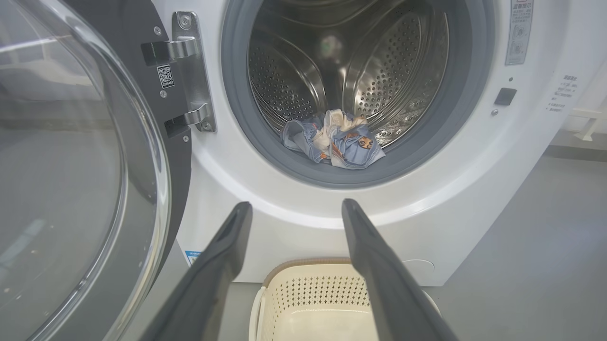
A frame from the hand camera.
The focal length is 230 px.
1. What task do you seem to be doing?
I seem to be moving laundry between the washing machine and the basket.
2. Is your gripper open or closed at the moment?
It is open.
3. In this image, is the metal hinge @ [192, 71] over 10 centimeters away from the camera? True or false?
True.
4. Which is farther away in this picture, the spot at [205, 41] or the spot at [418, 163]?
The spot at [418, 163].
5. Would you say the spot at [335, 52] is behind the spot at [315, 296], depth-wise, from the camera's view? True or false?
True.
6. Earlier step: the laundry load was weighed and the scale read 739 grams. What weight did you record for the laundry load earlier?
The laundry load weighed 739 grams.
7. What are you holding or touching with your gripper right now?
Nothing.
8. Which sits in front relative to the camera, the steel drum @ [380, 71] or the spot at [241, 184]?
The spot at [241, 184] is the nearer one.
